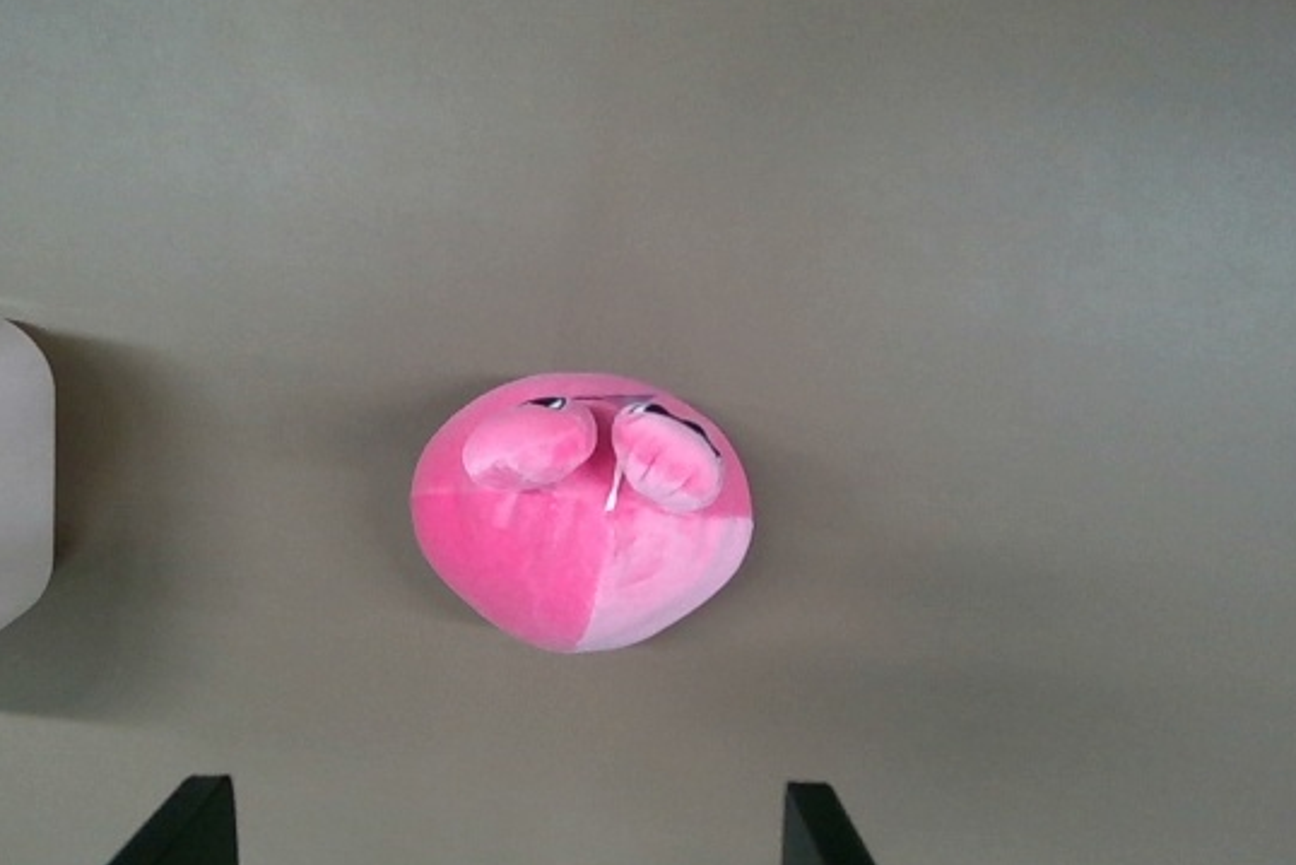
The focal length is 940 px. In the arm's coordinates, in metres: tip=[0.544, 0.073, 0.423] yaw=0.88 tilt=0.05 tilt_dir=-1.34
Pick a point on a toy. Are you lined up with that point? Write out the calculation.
Toy: pixel (581, 512)
Spot straight below the gripper: (571, 501)
Offset right in the picture ≈ 0.004 m
Offset up in the picture ≈ -0.005 m
Picture right, in the arm's axes = (cos(yaw), sin(yaw)) = (cos(0.88), sin(0.88)) = (0.637, 0.771)
Picture up, in the arm's axes = (-sin(yaw), cos(yaw)) = (-0.771, 0.637)
Move = offset right · picture right + offset up · picture up = 0.004 · (0.637, 0.771) + (-0.005) · (-0.771, 0.637) = (0.006, 0.000) m
Target = tip + move = (0.544, 0.073) + (0.006, 0.000) = (0.550, 0.073) m
Distance to move = √(0.006² + 0.000²) = 0.006 m
Lined up (within 0.02 m)? 0.006 < 0.02, so yes
